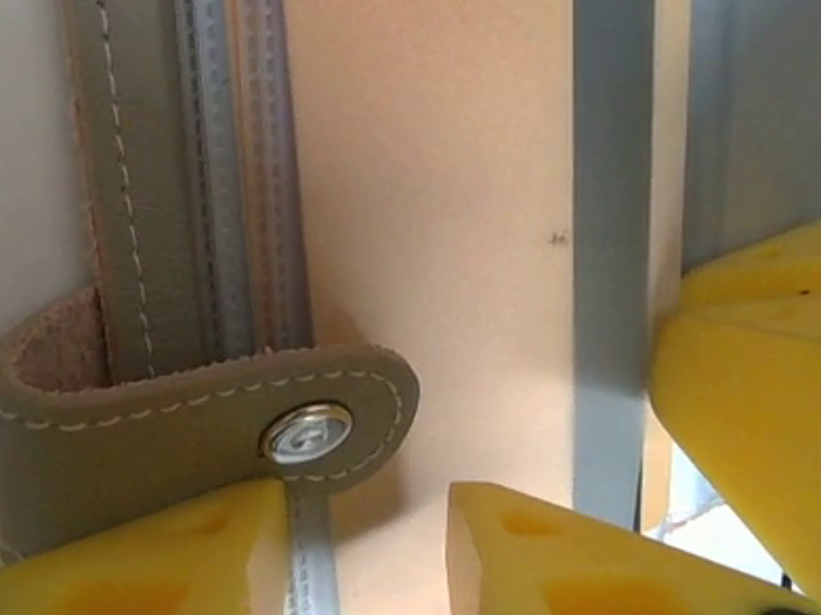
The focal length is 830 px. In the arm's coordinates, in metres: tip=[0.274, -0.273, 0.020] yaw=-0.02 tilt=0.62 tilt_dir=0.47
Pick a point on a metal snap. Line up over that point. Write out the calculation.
Metal snap: pixel (301, 437)
Where the gripper would land: (365, 517)
Gap right in the image ≈ -0.011 m
Gap up in the image ≈ 0.015 m
Image right, in the arm's axes = (cos(yaw), sin(yaw)) = (cos(-0.02), sin(-0.02)) = (1.000, -0.020)
Image up, in the arm's axes = (-sin(yaw), cos(yaw)) = (0.020, 1.000)
Move = gap right · image right + gap up · image up = -0.011 · (1.000, -0.020) + 0.015 · (0.020, 1.000) = (-0.011, 0.015) m
Target = tip + move = (0.274, -0.273) + (-0.011, 0.015) = (0.263, -0.258) m
Length of the move = √((-0.011)² + 0.015²) = 0.019 m
Lined up before moving (within 0.02 m)? 0.019 < 0.02, so yes
